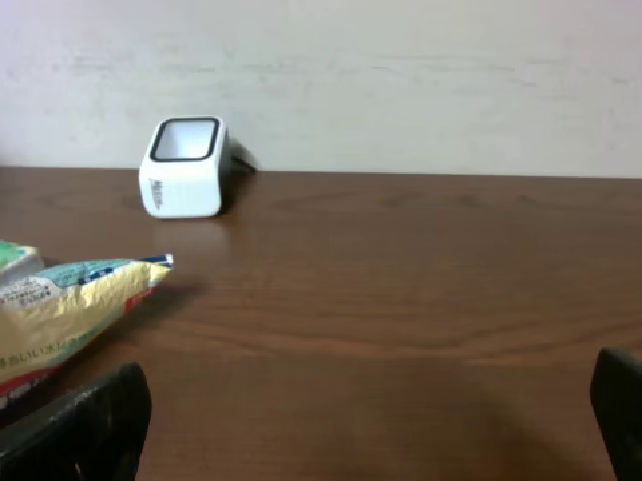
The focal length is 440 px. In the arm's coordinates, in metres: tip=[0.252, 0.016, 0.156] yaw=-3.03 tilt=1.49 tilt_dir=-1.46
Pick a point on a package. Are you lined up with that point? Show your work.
Package: at (10, 334)
Spot straight below the gripper: below the image
Error right in the image ~ -0.205 m
Error up in the image ~ 0.122 m
Image right, in the arm's axes = (cos(yaw), sin(yaw)) = (cos(-3.03), sin(-3.03)) = (-0.994, -0.111)
Image up, in the arm's axes = (-sin(yaw), cos(yaw)) = (0.111, -0.994)
Move = error right * image right + error up * image up = -0.205 * (-0.994, -0.111) + 0.122 * (0.111, -0.994) = (0.217, -0.099) m
New position = tip + move = (0.252, 0.016) + (0.217, -0.099) = (0.469, -0.083) m
Distance to move = sqrt(0.217**2 + (-0.099)**2) = 0.239 m
Lined up (within 0.02 m)? 0.239 >= 0.02, so no
